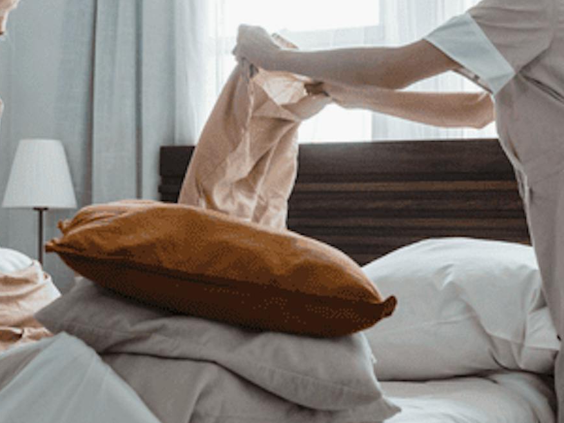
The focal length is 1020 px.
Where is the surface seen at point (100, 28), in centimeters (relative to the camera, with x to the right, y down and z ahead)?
(-65, -66, 367)

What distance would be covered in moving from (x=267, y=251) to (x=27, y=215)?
284 cm

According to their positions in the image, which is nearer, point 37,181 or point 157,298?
point 157,298

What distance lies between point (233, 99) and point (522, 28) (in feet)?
1.99

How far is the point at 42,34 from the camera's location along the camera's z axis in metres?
4.00

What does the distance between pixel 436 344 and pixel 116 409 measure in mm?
878

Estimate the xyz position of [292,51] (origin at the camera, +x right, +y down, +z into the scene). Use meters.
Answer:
(0.02, -0.28, 1.76)

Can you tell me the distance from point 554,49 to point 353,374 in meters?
0.68

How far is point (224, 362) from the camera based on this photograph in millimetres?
1258

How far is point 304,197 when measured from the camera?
10.5 ft

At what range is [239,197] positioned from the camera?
6.63ft

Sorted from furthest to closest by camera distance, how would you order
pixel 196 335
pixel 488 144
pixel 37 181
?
pixel 37 181
pixel 488 144
pixel 196 335

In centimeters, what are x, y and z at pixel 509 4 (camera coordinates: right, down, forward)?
(36, -33, 161)

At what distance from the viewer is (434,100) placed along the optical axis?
6.91 ft

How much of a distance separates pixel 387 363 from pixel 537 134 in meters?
0.51

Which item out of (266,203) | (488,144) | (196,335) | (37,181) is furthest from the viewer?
(37,181)

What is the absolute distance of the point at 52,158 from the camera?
11.5ft

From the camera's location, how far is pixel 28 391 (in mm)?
1172

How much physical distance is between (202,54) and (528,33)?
2.09 metres

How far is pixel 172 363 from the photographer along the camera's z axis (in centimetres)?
126

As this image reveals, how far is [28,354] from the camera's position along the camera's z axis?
4.36 feet

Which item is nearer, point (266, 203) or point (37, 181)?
point (266, 203)

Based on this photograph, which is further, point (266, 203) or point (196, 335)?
point (266, 203)
